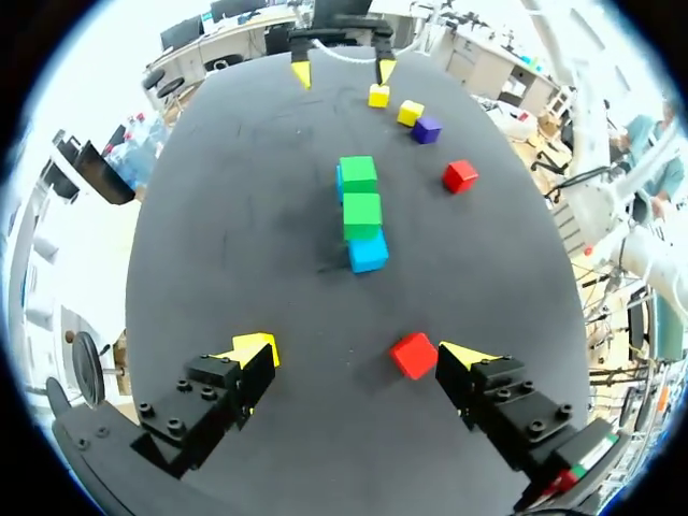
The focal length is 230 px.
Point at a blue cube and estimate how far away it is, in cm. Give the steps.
Position in the image: (369, 255)
Endpoints: (349, 257), (386, 247)
Apparent size = √((386 − 349)² + (257 − 247)²) = 38 px
Physical size ≈ 3.4 cm
Depth = focal length × physical size ÷ apparent size = 230 × 3.4 ÷ 38 = 20.6 cm
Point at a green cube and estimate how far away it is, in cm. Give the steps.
Position in the image: (361, 206)
Endpoints: (362, 194), (362, 239)
Apparent size = 239 − 194 = 45 px
Physical size ≈ 3.8 cm
Depth = focal length × physical size ÷ apparent size = 230 × 3.8 ÷ 45 = 19.4 cm
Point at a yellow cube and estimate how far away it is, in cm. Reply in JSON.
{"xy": [412, 110], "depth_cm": 28.0}
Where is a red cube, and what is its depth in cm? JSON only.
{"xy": [459, 177], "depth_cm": 24.3}
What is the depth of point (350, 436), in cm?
16.8
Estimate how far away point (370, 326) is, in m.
0.207
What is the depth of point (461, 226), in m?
0.250
